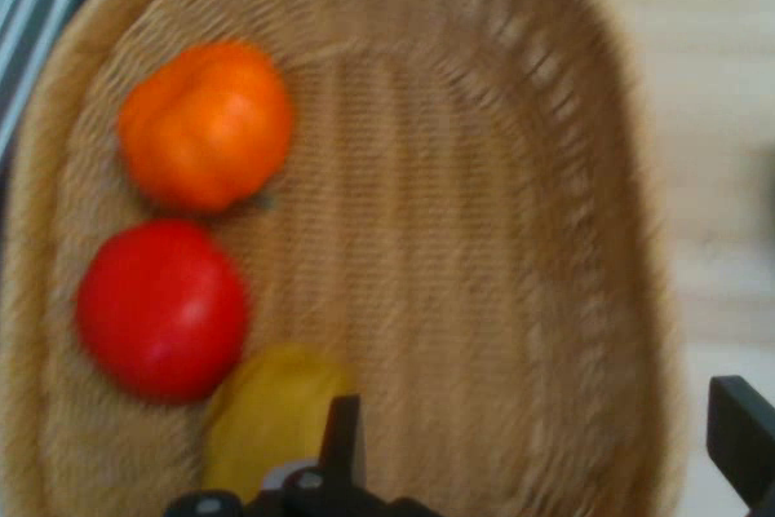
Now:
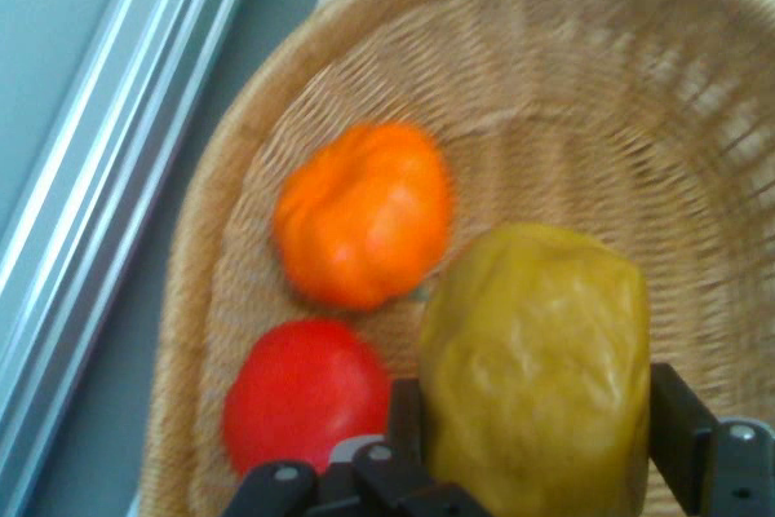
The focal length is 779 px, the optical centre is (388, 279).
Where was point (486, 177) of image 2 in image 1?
[324, 103]
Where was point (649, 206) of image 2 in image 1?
[464, 126]
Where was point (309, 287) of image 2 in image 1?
[153, 192]
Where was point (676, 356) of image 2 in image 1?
[486, 251]
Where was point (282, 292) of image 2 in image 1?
[128, 207]
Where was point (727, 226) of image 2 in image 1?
[531, 139]
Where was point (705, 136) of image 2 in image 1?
[510, 64]
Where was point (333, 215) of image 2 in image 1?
[176, 118]
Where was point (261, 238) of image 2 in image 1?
[107, 154]
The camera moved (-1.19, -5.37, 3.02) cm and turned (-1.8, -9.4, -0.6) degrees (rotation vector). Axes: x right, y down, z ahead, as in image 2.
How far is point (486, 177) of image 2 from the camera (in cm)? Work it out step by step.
In image 1: (324, 103)
Lens distortion: small
Corrected for the turn = (324, 103) rotated by (1.8, 9.4, 0.6) degrees = (454, 77)
Shift in y = 77 − 177 = -100 px
Pixels from centre = 77 − 279 = -202 px
Depth = (focal length × move down − pixels from centre × move ahead) ÷ shift = (779 × (-5.37) − (-202) × 3.02) ÷ (-100) = (-4183.23 − (-610.04)) ÷ (-100) = -3573.19 ÷ (-100) = 35.7 cm
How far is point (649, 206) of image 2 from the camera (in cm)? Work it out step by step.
In image 1: (464, 126)
Lens distortion: small
Corrected for the turn = (464, 126) rotated by (1.8, 9.4, 0.6) degrees = (599, 97)
Shift in y = 97 − 206 = -109 px
Pixels from centre = 97 − 279 = -182 px
Depth = (focal length × move down − pixels from centre × move ahead) ÷ shift = (779 × (-5.37) − (-182) × 3.02) ÷ (-109) = (-4183.23 − (-549.64)) ÷ (-109) = -3633.59 ÷ (-109) = 33.3 cm
